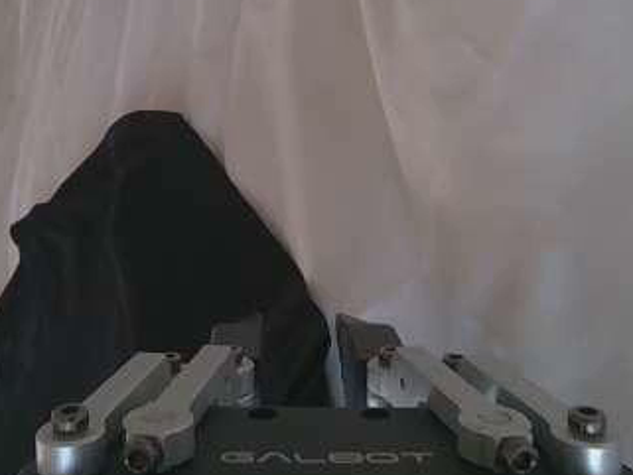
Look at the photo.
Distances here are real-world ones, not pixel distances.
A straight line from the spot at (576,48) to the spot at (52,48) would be 56.2cm long.
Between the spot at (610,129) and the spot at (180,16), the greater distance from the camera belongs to the spot at (180,16).
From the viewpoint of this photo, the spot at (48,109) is 57.7cm away.
